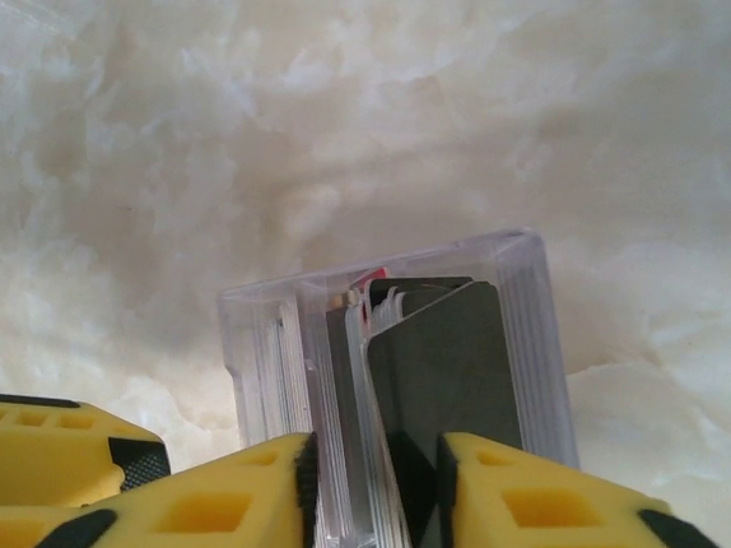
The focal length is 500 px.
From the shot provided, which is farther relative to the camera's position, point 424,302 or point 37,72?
point 37,72

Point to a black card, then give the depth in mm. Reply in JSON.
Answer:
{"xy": [445, 352], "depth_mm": 125}

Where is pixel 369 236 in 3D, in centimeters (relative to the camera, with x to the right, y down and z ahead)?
(0.2, -1.4, 18.8)

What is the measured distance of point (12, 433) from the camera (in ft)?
0.45

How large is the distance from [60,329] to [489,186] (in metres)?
0.22

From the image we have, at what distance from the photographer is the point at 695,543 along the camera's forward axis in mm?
56

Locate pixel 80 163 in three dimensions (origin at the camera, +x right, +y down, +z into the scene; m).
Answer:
(-0.142, -0.055, 0.251)

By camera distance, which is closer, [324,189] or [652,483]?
[652,483]

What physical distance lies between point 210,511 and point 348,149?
0.481 feet

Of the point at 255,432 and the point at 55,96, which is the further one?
the point at 55,96

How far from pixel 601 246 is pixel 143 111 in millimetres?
207

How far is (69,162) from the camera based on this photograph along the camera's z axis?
10.00 inches

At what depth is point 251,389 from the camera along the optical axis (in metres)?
0.21

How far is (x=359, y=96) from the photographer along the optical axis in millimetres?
191

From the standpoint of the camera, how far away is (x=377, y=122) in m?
0.19

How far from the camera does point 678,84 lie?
0.15m

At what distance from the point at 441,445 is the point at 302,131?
148mm

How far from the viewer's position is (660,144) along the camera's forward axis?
151 mm
